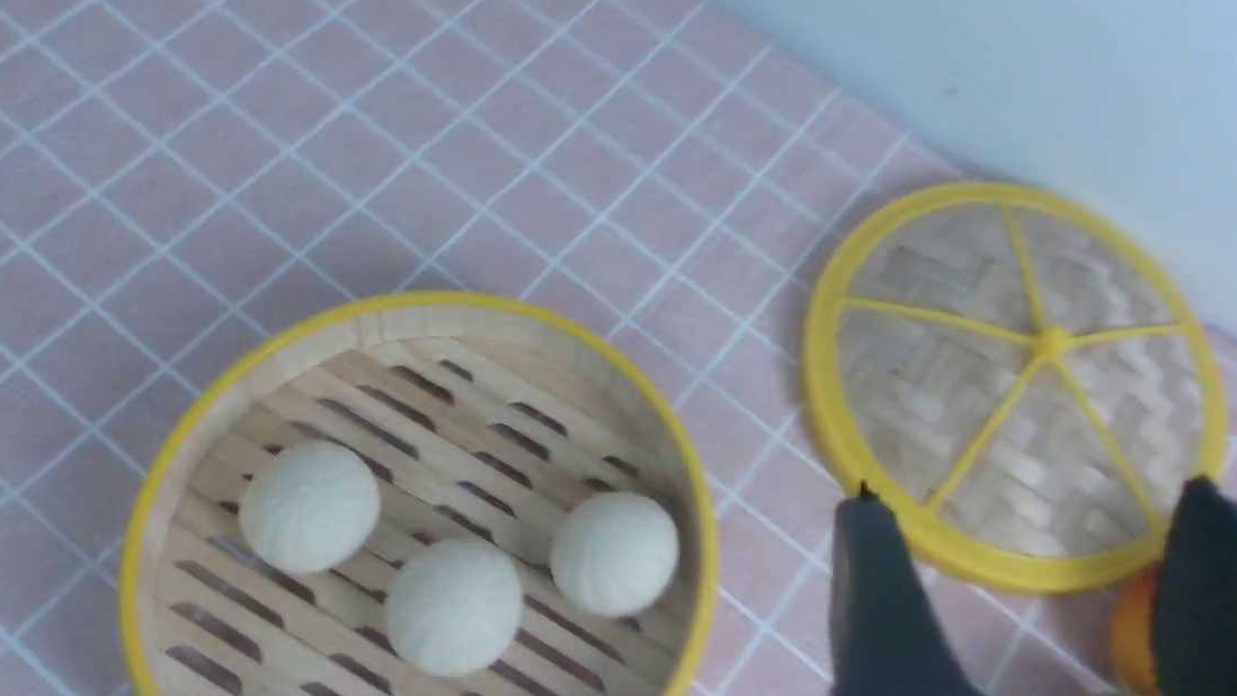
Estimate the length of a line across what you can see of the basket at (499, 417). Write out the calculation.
Real size ~ 21.9 cm
Opposite edges: (137, 501), (709, 501)
Size in pixels = 709 - 137 = 572 px
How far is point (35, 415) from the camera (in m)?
0.448
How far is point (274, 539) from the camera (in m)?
0.380
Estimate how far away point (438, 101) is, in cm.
54.1
